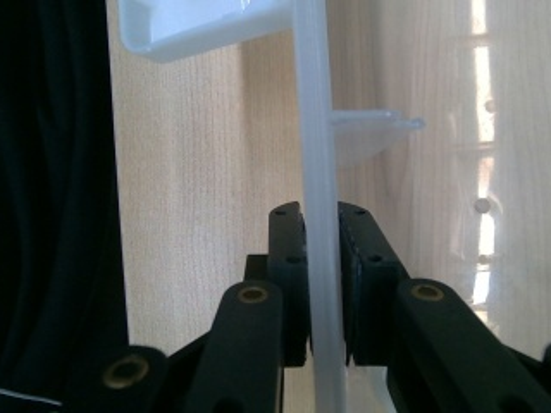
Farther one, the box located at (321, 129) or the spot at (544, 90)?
the spot at (544, 90)

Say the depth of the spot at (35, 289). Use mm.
178 mm

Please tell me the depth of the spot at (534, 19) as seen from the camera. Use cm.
15.4 cm

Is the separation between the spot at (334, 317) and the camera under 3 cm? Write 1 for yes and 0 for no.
0

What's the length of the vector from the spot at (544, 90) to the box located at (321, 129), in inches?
5.8 in

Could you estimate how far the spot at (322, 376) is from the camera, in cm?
6.9 cm

